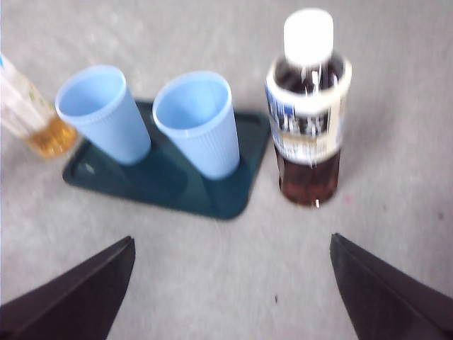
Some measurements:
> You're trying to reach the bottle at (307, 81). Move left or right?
Right.
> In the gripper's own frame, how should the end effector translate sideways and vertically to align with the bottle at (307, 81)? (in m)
Right: 0.050 meters, up: 0.050 meters.
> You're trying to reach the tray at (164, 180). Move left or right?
Left.
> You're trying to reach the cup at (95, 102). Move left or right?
Left.
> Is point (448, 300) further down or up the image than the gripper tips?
Down.
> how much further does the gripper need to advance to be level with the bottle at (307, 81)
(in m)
0.117 meters.
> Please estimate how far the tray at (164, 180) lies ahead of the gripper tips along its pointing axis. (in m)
0.272 meters.
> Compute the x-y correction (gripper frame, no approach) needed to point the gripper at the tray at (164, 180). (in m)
Left: 0.087 meters, down: 0.089 meters.
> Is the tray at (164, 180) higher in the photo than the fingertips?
Yes.
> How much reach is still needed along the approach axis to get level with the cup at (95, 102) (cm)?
30.4 centimeters.
